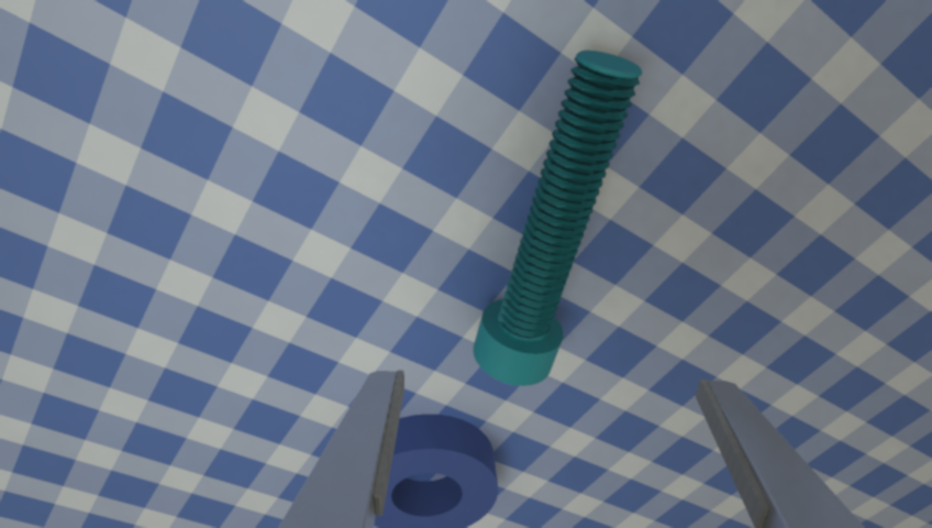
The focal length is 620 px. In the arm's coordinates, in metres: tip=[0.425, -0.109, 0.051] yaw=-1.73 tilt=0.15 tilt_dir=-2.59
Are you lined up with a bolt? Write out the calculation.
Bolt: pixel (556, 221)
Going straight down, the gripper lands at: (499, 177)
Error right in the image: about 0.016 m
Error up in the image: about -0.004 m
Image right, in the arm's axes = (cos(yaw), sin(yaw)) = (cos(-1.73), sin(-1.73)) = (-0.159, -0.987)
Image up, in the arm's axes = (-sin(yaw), cos(yaw)) = (0.987, -0.159)
Move = error right * image right + error up * image up = 0.016 * (-0.159, -0.987) + (-0.004) * (0.987, -0.159) = (-0.006, -0.015) m
New position = tip + move = (0.425, -0.109) + (-0.006, -0.015) = (0.419, -0.124) m
Length of the move = sqrt((-0.006)^2 + (-0.015)^2) = 0.016 m
Lined up (within 0.02 m)? 0.016 < 0.02, so yes
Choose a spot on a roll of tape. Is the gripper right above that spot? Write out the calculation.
Roll of tape: pixel (444, 455)
Going straight down, the gripper lands at: (499, 177)
Error right in the image: about -0.020 m
Error up in the image: about -0.121 m
Image right, in the arm's axes = (cos(yaw), sin(yaw)) = (cos(-1.73), sin(-1.73)) = (-0.159, -0.987)
Image up, in the arm's axes = (-sin(yaw), cos(yaw)) = (0.987, -0.159)
Move = error right * image right + error up * image up = -0.020 * (-0.159, -0.987) + (-0.121) * (0.987, -0.159) = (-0.116, 0.039) m
New position = tip + move = (0.425, -0.109) + (-0.116, 0.039) = (0.309, -0.070) m
Length of the move = sqrt((-0.116)^2 + 0.039^2) = 0.122 m
Lined up (within 0.02 m)? 0.122 >= 0.02, so no
